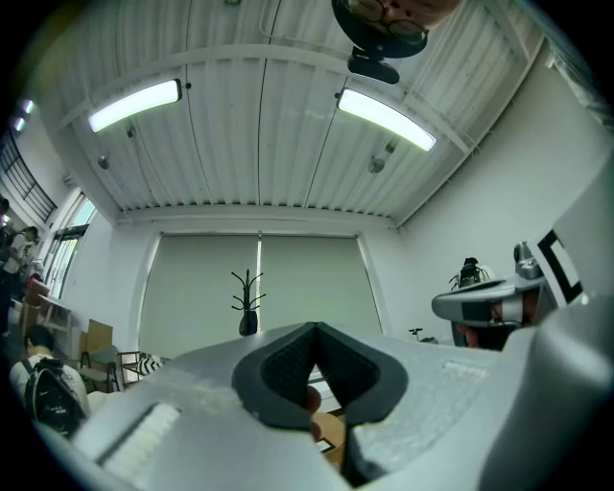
est. distance the spot at column 206, row 180 to the spot at column 212, row 174 (m) = 0.15
shallower of the spot at column 342, row 280 and the spot at column 310, row 304 = spot at column 310, row 304
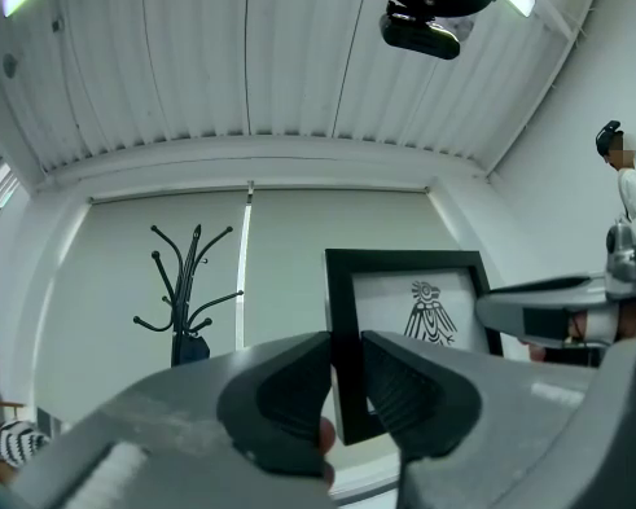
est. distance the spot at column 354, row 238 to the spot at column 360, row 100 (m) = 1.12
shallower of the spot at column 275, row 56 and the spot at column 175, row 197 = spot at column 275, row 56
